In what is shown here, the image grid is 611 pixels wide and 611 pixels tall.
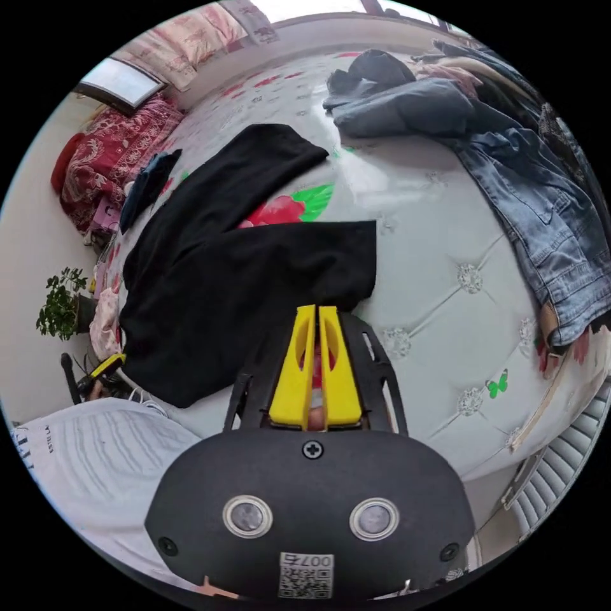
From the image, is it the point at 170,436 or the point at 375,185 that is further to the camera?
the point at 170,436

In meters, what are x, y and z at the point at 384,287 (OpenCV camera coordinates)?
(0.086, -0.030, 0.188)

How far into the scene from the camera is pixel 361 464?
0.130 feet

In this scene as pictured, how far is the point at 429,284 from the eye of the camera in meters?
0.172

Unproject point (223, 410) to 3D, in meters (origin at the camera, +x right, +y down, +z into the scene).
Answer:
(-0.136, 0.156, 0.248)

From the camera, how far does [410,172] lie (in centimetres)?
18.3

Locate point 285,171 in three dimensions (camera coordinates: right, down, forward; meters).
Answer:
(-0.036, -0.230, 0.236)

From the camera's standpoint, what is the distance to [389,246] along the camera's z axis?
18.9 centimetres

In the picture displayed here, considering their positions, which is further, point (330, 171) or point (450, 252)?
point (330, 171)

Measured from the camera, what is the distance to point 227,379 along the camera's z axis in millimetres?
243

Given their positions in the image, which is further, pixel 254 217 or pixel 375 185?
pixel 254 217

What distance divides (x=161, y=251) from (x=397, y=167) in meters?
0.461

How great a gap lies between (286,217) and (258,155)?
0.612 ft

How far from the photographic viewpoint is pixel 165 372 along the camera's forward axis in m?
0.279

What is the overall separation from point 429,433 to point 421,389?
0.199 ft

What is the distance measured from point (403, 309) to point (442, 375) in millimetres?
88

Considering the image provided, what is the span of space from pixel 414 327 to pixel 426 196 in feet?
0.575

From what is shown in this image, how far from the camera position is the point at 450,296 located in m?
0.163

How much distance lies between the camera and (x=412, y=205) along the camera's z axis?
18.2 cm

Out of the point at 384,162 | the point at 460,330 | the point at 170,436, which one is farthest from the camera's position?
the point at 170,436

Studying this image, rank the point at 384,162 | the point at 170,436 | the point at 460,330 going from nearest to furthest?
the point at 460,330
the point at 384,162
the point at 170,436

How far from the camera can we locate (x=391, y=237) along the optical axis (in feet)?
0.619

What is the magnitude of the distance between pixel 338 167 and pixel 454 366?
312 mm
